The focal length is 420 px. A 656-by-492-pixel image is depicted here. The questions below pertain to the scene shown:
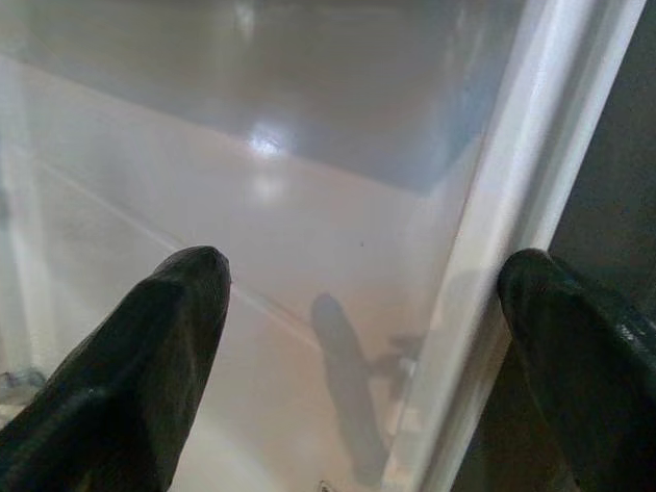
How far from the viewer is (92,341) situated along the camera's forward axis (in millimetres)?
63

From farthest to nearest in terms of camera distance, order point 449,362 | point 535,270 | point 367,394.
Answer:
point 367,394 > point 449,362 > point 535,270

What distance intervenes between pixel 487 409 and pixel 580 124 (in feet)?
0.255

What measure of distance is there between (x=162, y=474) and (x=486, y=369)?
0.081 m

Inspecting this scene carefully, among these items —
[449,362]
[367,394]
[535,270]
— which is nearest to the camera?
[535,270]

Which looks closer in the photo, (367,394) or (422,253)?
(422,253)

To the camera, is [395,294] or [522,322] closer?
[522,322]

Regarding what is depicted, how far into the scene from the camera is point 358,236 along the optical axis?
0.142 m

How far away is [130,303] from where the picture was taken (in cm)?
7.0

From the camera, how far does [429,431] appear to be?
128 millimetres

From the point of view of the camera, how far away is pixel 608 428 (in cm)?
6.5

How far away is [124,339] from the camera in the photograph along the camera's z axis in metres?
0.062

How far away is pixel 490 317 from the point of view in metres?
0.105

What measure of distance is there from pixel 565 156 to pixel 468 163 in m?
0.022

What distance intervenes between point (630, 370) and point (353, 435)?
12.9 centimetres

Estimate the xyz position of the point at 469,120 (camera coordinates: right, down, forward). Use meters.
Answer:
(0.036, -0.032, 0.107)

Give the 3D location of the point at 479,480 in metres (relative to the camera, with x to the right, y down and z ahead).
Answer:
(0.046, 0.071, 0.129)

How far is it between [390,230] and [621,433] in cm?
7.9

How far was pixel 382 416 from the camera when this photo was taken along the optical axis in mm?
154

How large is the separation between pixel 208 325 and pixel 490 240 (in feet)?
0.220

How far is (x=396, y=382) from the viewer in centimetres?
14.4

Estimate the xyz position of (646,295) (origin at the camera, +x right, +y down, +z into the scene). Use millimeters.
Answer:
(73, 11, 97)
